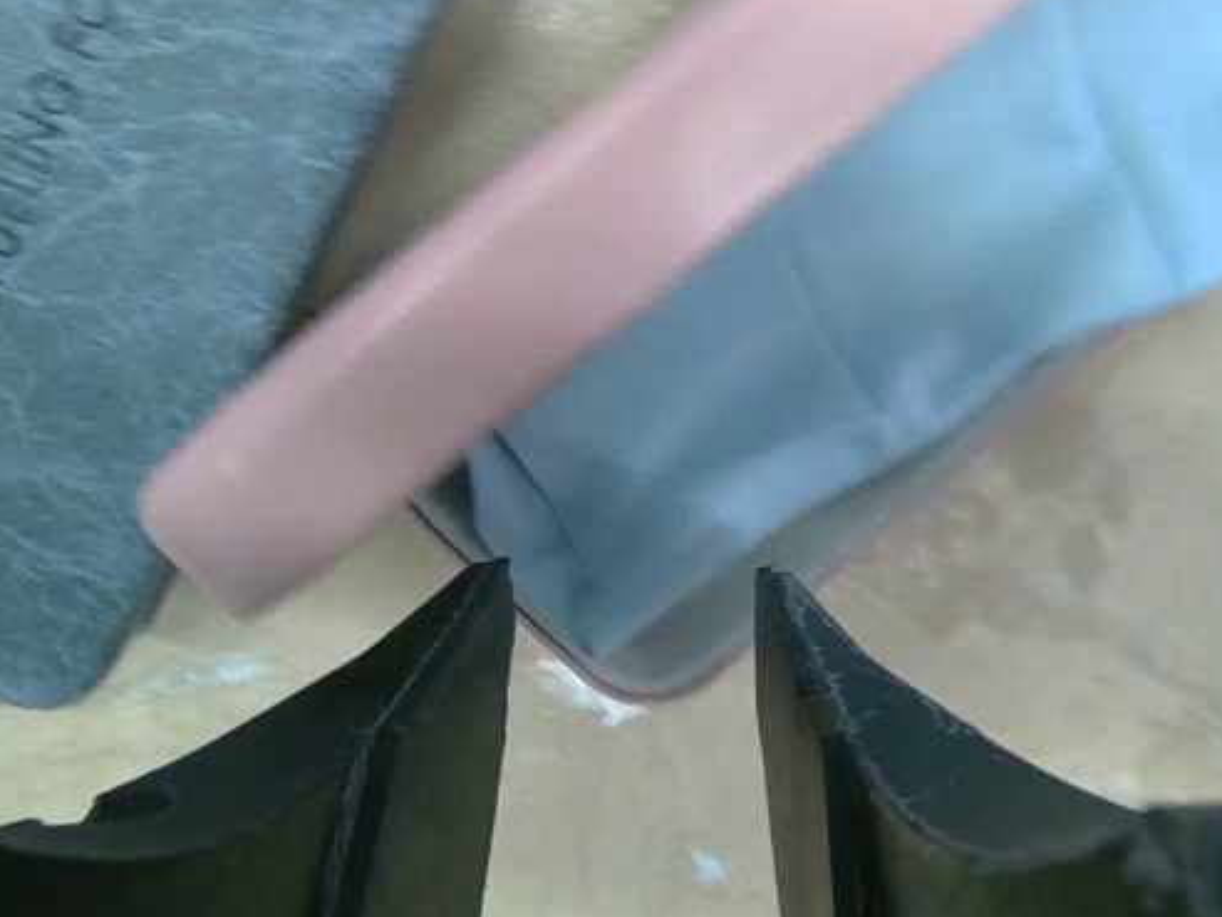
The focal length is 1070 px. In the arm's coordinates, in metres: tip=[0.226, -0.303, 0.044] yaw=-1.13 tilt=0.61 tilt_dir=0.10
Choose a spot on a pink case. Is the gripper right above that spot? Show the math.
Pink case: at (484, 311)
Where the gripper would land: (610, 546)
Error right in the image: about -0.022 m
Error up in the image: about 0.049 m
Image right, in the arm's axes = (cos(yaw), sin(yaw)) = (cos(-1.13), sin(-1.13)) = (0.427, -0.904)
Image up, in the arm's axes = (-sin(yaw), cos(yaw)) = (0.904, 0.427)
Move = error right * image right + error up * image up = -0.022 * (0.427, -0.904) + 0.049 * (0.904, 0.427) = (0.035, 0.041) m
Target = tip + move = (0.226, -0.303) + (0.035, 0.041) = (0.261, -0.262) m
Distance to move = sqrt(0.035^2 + 0.041^2) = 0.054 m
Lined up (within 0.02 m)? 0.054 >= 0.02, so no
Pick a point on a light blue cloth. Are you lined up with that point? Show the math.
Light blue cloth: at (1099, 172)
Where the gripper would land: (610, 546)
Error right in the image: about 0.081 m
Error up in the image: about 0.056 m
Image right, in the arm's axes = (cos(yaw), sin(yaw)) = (cos(-1.13), sin(-1.13)) = (0.427, -0.904)
Image up, in the arm's axes = (-sin(yaw), cos(yaw)) = (0.904, 0.427)
Move = error right * image right + error up * image up = 0.081 * (0.427, -0.904) + 0.056 * (0.904, 0.427) = (0.085, -0.049) m
Target = tip + move = (0.226, -0.303) + (0.085, -0.049) = (0.311, -0.352) m
Distance to move = sqrt(0.085^2 + (-0.049)^2) = 0.098 m
Lined up (within 0.02 m)? 0.098 >= 0.02, so no
